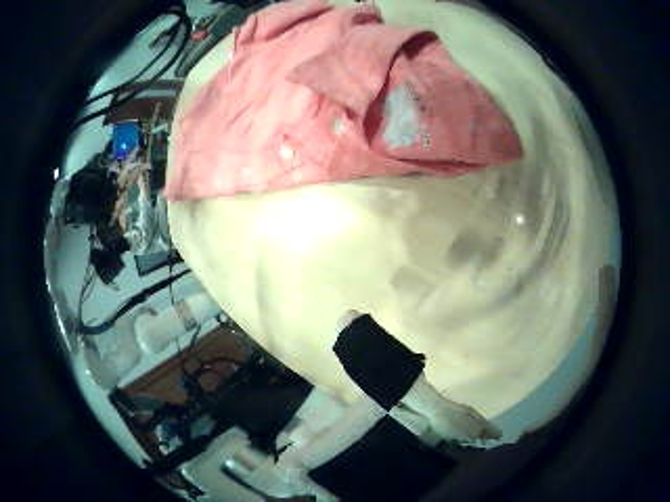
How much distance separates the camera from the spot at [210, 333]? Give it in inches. 50.1in
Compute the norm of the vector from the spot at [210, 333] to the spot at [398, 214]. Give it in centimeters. 200.1cm
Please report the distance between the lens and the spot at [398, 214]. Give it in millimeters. 119mm
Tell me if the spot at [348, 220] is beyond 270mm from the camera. nope
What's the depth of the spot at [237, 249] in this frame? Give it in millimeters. 239mm
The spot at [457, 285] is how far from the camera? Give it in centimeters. 10.9cm
